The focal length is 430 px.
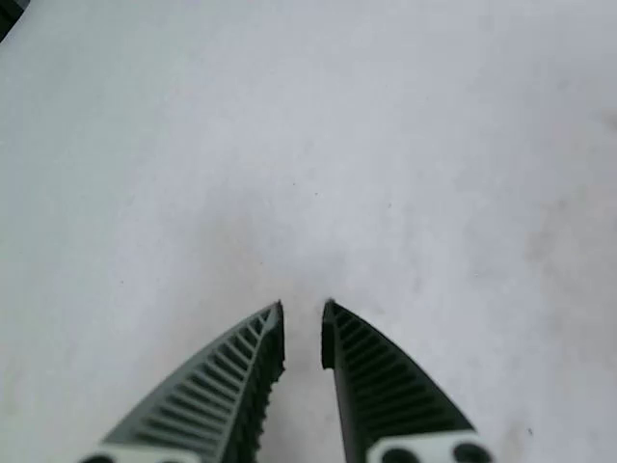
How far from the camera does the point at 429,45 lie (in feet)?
0.696

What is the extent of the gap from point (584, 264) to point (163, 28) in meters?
0.285

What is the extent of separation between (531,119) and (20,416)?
0.826 feet

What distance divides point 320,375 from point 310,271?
4.1 centimetres

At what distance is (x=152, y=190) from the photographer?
0.229 metres

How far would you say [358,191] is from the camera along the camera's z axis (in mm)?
188

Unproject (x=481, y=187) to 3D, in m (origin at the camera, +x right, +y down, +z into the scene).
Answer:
(0.067, -0.017, 0.170)

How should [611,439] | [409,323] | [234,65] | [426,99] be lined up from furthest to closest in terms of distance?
[234,65] → [426,99] → [409,323] → [611,439]

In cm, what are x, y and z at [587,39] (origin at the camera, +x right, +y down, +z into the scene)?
(11.9, -8.2, 18.5)

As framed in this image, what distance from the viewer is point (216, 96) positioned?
0.808 ft

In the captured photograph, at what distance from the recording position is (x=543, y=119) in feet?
0.573

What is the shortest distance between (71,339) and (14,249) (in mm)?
79

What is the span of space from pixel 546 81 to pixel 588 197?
5.7 cm

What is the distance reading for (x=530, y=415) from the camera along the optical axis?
0.432 ft

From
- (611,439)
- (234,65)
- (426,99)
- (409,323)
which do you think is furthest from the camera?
(234,65)

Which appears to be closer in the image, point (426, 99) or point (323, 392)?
point (323, 392)

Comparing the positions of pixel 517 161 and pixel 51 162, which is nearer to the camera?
pixel 517 161

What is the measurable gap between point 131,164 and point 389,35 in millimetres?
155

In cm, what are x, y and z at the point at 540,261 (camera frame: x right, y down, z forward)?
(7.9, 1.0, 15.0)

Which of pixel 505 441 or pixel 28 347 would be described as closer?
pixel 505 441

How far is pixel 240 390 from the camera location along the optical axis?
0.304 feet

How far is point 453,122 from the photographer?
0.188m

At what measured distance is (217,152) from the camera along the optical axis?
22.6cm
